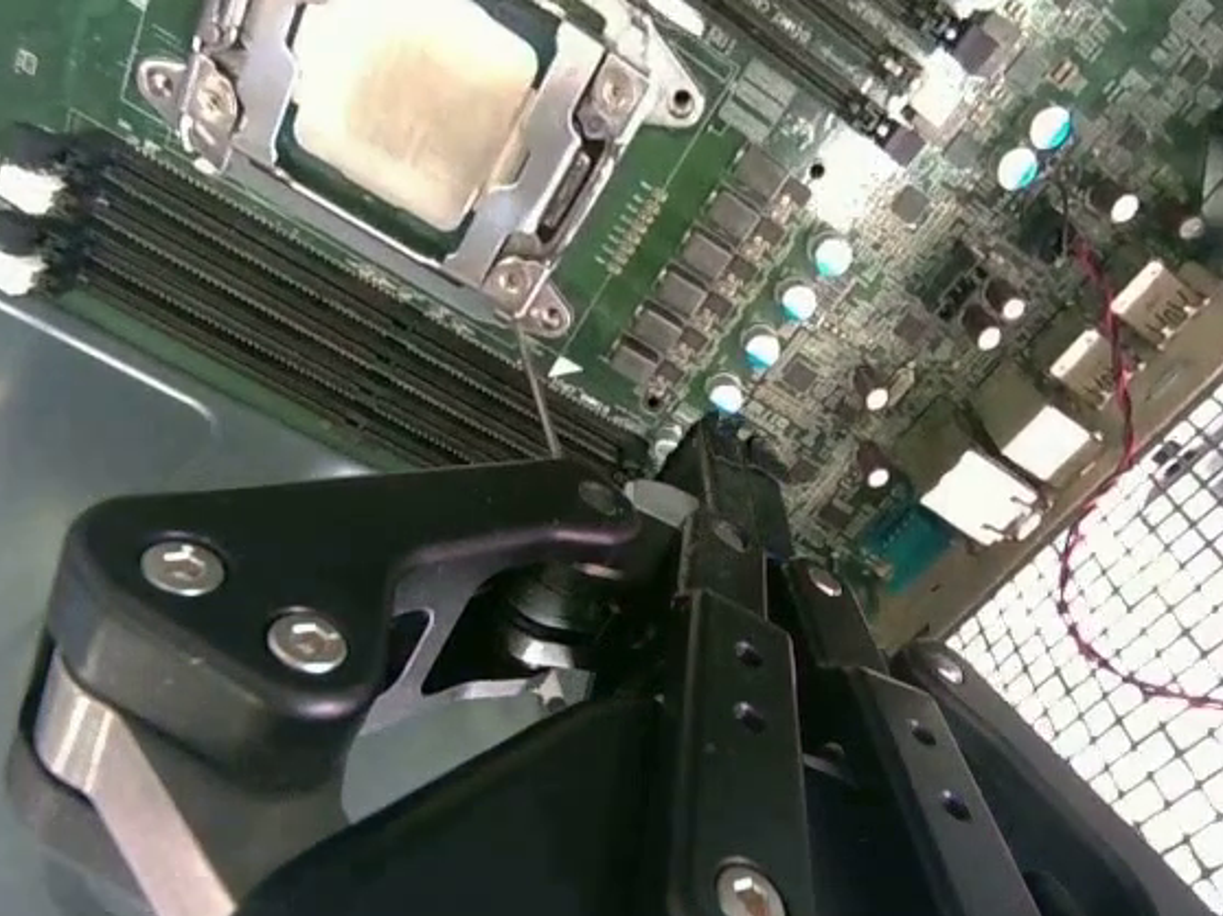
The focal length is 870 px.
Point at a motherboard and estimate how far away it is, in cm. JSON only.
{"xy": [785, 218], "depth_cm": 19.2}
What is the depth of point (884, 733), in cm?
9.0
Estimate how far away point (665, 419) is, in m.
0.22
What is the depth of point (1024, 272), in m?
0.20
